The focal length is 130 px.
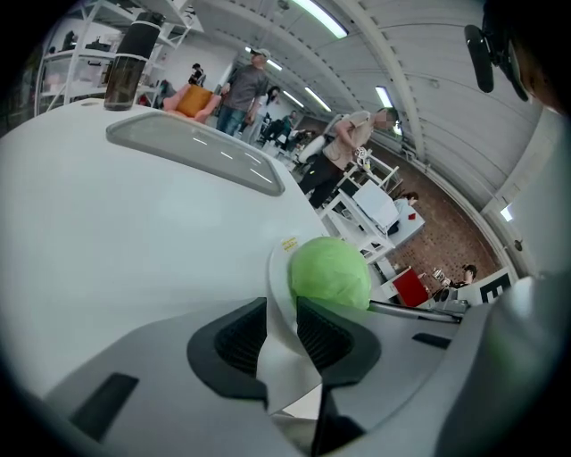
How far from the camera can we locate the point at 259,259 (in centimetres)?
13.7

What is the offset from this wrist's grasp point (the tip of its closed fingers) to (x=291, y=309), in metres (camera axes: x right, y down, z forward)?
(-0.001, 0.019, 0.001)

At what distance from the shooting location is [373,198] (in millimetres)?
1061

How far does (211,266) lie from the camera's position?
102 mm

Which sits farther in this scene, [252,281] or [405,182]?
[405,182]

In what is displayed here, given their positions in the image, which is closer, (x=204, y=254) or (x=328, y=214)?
(x=204, y=254)

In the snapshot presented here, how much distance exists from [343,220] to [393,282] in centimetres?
212.7

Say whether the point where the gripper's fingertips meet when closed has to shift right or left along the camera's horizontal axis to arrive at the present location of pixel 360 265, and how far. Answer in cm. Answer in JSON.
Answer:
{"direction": "right", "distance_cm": 6.4}

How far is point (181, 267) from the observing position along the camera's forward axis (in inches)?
3.40

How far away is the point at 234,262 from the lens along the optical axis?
0.117 m

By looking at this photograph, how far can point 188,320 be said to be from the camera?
0.218ft

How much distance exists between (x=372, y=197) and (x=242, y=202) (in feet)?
4.106

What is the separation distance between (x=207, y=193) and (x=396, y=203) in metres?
2.521

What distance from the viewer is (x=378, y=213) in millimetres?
1051

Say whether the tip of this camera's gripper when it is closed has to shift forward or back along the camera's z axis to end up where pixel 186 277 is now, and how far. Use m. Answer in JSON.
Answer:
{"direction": "back", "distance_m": 0.025}

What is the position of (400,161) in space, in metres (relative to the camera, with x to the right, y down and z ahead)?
(3.183, -1.862, 2.791)

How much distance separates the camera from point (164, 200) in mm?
110

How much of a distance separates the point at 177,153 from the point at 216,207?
129mm

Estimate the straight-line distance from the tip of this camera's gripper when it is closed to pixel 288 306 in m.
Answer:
0.017

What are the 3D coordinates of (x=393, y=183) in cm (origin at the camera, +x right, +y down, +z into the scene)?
(283.6, -118.6, 285.7)

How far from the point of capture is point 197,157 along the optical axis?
0.615 feet

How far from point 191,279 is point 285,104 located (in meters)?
7.112

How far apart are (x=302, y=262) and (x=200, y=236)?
0.097m

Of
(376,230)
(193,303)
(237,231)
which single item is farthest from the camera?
(376,230)

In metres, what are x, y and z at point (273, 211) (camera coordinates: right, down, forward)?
(-0.017, -0.028, 0.217)

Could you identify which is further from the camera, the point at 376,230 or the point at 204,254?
the point at 376,230

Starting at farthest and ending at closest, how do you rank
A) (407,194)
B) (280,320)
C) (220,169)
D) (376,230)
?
(407,194) → (376,230) → (220,169) → (280,320)
